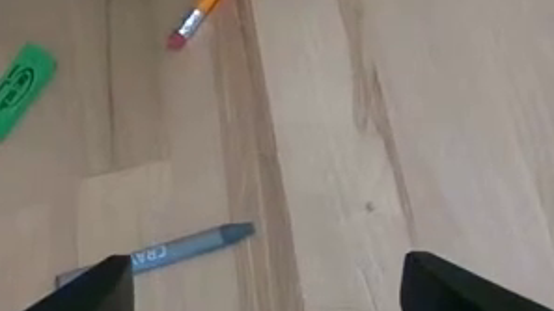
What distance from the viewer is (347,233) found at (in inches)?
9.56

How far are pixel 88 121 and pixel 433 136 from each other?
0.501 feet

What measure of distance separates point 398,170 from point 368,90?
0.04m

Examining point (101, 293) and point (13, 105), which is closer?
point (101, 293)

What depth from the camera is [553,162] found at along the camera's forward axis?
242 mm

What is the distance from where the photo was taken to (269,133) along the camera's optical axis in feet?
0.86

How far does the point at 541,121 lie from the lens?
0.25 m

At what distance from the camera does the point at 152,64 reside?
0.28 m

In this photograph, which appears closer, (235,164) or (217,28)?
(235,164)

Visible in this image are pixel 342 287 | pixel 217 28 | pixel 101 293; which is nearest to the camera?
pixel 101 293

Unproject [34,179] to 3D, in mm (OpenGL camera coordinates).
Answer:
(-113, -11, -270)

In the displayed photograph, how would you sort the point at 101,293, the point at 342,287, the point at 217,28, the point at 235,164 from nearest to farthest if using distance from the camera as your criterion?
1. the point at 101,293
2. the point at 342,287
3. the point at 235,164
4. the point at 217,28

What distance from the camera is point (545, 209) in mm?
236

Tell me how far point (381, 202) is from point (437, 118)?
42mm

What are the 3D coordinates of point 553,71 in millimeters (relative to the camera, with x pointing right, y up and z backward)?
(108, 33, -254)

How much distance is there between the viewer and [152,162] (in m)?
0.26

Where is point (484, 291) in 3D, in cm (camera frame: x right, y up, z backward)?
(3.0, -2.0, -9.1)

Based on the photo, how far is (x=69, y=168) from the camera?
0.27 metres

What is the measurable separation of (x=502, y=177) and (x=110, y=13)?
19.3cm

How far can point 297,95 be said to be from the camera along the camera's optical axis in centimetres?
26.6

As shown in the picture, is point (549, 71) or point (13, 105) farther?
point (13, 105)

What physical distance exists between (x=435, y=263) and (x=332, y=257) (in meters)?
0.14

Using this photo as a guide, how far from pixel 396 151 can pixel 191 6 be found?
11.9 centimetres
